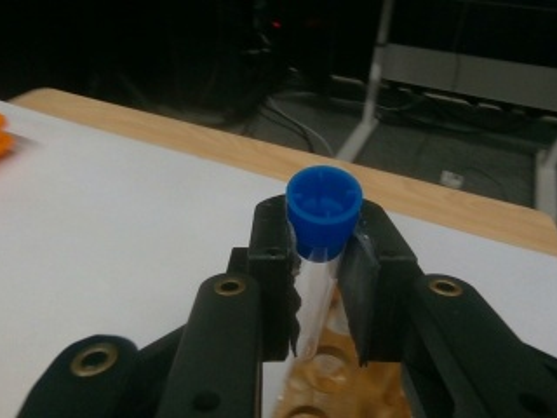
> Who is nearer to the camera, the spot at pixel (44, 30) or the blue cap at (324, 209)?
blue cap at (324, 209)
